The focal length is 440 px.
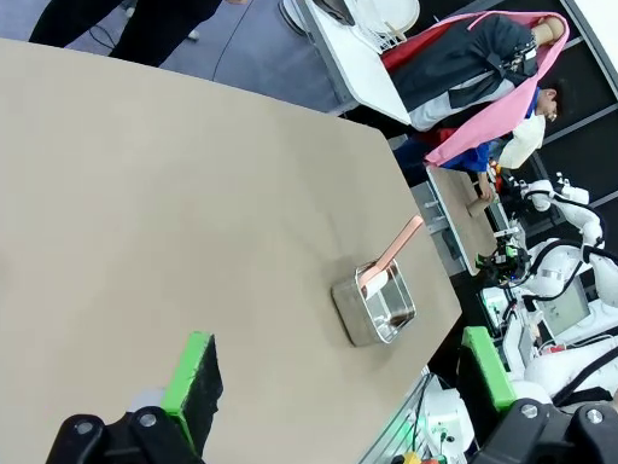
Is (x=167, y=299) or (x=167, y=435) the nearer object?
(x=167, y=435)

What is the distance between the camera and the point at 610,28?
3.419 metres

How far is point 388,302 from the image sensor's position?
0.804m

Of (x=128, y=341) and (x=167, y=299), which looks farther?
(x=167, y=299)

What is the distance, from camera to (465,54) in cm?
185.7

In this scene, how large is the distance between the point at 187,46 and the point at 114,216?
6.753 ft

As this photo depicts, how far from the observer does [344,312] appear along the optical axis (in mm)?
661

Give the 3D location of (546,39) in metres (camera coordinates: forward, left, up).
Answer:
(1.736, -1.124, 0.918)

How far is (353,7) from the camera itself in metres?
1.630

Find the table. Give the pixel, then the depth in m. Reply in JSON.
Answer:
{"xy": [130, 190], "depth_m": 0.441}

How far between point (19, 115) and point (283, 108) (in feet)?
1.733

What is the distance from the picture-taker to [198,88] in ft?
1.998

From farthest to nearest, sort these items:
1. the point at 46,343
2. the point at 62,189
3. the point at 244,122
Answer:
the point at 244,122 > the point at 62,189 > the point at 46,343

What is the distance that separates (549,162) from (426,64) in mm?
2980

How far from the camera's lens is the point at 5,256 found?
299mm

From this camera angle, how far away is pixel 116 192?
1.390 feet

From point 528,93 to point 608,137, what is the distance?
110.88 inches

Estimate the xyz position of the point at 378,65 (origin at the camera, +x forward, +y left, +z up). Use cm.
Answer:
(168.8, -27.9, 67.8)

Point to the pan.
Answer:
[373, 309]
